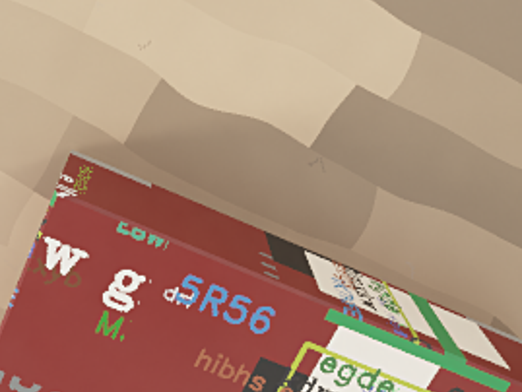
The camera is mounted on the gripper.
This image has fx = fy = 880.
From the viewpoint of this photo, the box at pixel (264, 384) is 19.6 cm away.
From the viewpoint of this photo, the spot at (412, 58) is 21.3 cm away.
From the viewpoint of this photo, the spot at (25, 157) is 21.0 cm away.
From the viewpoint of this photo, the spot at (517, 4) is 21.2 cm away.
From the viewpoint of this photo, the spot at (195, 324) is 19.0 cm away.
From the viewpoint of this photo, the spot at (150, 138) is 21.2 cm away.
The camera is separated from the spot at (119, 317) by 18.7 cm.
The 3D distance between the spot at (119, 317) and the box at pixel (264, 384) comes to 3.6 cm.
